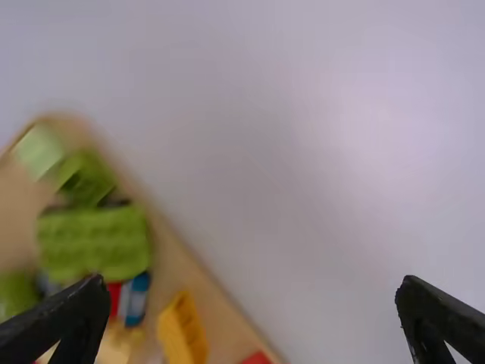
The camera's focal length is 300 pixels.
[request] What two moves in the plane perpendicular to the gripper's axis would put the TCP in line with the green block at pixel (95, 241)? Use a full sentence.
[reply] The sideways and vertical offset from the gripper's axis to the green block at pixel (95, 241) is 119 mm left and 66 mm down.
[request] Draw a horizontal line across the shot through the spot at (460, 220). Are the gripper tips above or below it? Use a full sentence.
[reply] In the shot, the gripper tips are below the spot at (460, 220).
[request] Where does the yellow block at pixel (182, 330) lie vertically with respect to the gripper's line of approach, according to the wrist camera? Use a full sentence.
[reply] In the gripper's frame, the yellow block at pixel (182, 330) sits relative to its pointing line, up or down, at 129 mm down.
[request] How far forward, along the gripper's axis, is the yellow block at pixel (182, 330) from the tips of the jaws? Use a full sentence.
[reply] Projected onto the approach axis, the distance from the fingertips to the yellow block at pixel (182, 330) comes to 85 mm.
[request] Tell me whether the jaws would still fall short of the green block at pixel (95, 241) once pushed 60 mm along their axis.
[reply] Yes.
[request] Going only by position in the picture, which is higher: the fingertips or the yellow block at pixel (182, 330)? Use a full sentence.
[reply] In the picture, the fingertips appear higher than the yellow block at pixel (182, 330).
